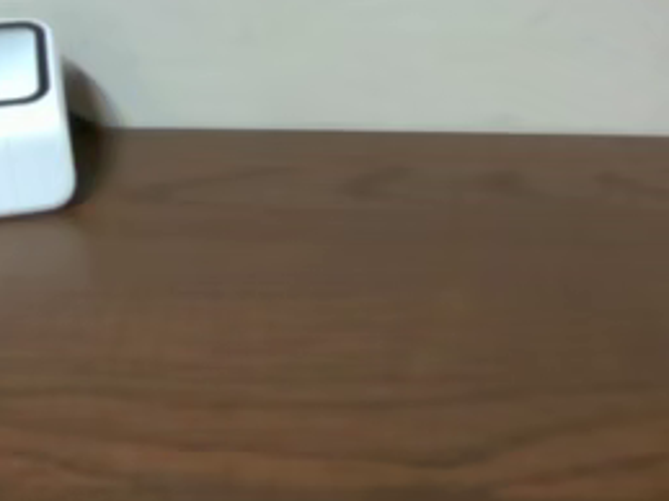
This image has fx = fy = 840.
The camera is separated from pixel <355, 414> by 35.7cm.
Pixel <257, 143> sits 59.9cm from the camera.
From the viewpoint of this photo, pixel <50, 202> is 48.9cm away.
